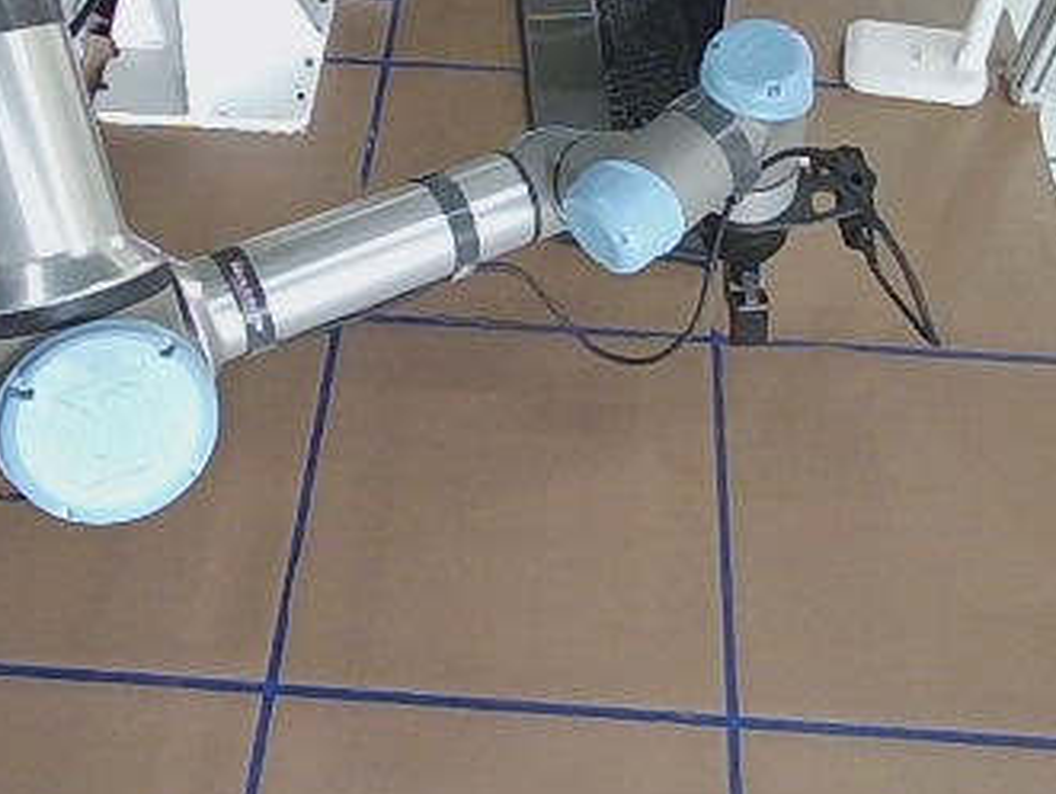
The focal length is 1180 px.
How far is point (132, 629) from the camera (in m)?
1.05
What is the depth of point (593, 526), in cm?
111.4
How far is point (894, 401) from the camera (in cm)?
119.4
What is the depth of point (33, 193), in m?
0.63
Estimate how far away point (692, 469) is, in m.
1.15
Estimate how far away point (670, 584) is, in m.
1.08
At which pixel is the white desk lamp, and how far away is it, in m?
(888, 62), 1.451 m
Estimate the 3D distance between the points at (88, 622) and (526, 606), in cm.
39.3
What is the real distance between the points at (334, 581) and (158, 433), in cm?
47.7
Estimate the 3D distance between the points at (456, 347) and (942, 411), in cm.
49.7
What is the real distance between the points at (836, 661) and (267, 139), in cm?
85.6
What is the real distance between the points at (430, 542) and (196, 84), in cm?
64.4
